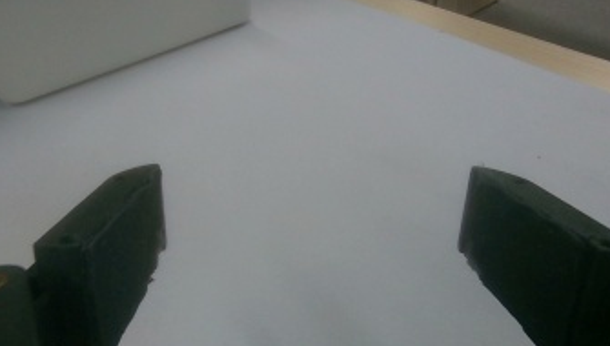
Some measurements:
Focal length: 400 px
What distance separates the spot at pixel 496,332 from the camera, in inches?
7.6
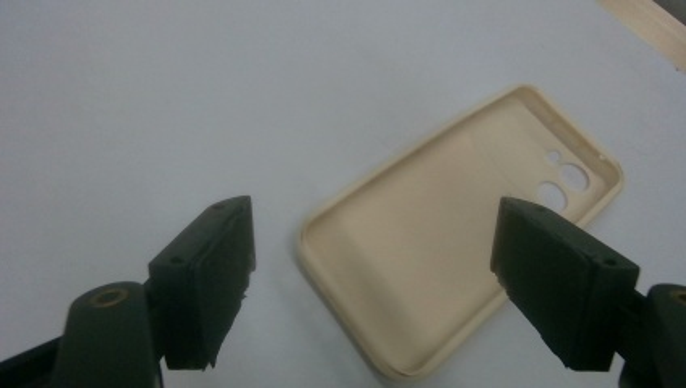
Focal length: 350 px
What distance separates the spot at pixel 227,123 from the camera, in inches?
7.1
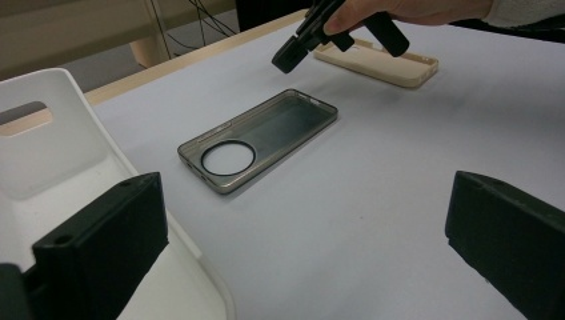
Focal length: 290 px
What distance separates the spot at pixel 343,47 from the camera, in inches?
12.6
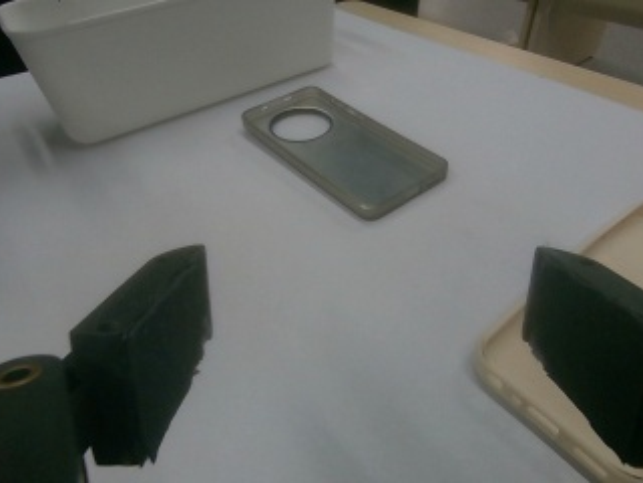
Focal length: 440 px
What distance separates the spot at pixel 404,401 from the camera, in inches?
7.5
